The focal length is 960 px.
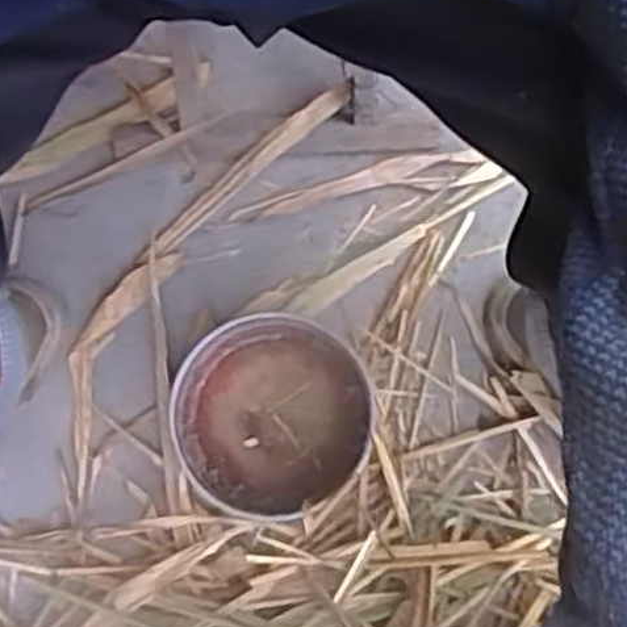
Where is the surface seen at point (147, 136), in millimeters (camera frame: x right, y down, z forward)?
(-149, -160, 865)

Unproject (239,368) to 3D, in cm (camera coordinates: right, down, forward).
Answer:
(-6.4, 4.8, 82.6)

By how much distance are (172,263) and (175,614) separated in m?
0.300

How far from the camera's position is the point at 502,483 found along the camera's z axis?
80.5cm

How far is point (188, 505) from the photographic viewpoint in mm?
785

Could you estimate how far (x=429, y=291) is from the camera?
847 millimetres

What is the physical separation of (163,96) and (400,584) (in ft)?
1.546

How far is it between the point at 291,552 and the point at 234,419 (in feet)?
0.417

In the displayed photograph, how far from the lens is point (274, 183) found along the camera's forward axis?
871 millimetres

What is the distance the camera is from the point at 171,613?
29.58 inches

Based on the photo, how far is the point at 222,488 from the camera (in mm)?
783

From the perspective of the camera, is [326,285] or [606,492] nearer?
[606,492]

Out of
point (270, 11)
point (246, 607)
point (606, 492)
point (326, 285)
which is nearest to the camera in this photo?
point (606, 492)

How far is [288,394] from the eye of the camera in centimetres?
81.4

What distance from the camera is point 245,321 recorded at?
0.785 meters

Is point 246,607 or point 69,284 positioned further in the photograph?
point 69,284

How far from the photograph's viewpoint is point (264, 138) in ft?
2.839

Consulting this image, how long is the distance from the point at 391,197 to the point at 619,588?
0.631m

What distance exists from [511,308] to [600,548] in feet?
1.712

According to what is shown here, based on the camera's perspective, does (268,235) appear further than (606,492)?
Yes

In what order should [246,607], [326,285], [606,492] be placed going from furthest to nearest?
[326,285]
[246,607]
[606,492]

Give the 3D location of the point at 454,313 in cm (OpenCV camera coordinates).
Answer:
(12.5, 0.0, 84.6)

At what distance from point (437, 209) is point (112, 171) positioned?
0.983ft
